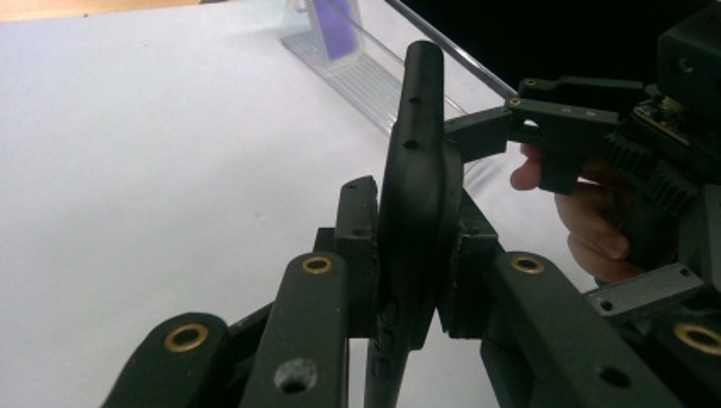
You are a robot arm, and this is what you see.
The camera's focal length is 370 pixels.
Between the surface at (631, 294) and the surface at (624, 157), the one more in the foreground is the surface at (631, 294).
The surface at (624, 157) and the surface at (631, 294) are 0.095 metres apart.
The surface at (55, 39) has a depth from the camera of 0.296 metres.
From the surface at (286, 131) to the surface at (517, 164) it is 0.269 metres.
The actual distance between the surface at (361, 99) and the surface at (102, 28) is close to 0.242 metres.
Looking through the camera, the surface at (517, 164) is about 0.429 metres away.
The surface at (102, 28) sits 0.321 metres from the camera.
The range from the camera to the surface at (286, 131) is 0.328 metres.
